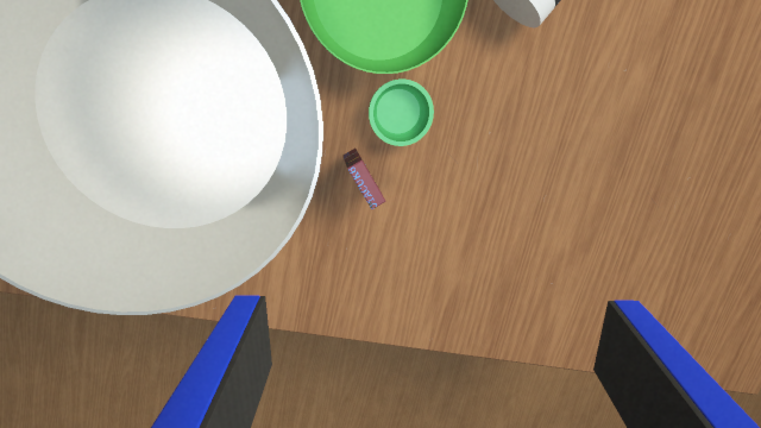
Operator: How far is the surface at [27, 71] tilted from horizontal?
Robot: 72 degrees
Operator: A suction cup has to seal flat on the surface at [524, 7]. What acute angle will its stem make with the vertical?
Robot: 90 degrees
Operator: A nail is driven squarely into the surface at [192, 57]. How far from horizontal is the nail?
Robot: 90 degrees
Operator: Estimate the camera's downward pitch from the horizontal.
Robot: 72 degrees
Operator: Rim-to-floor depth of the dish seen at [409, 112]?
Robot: 0.6 inches
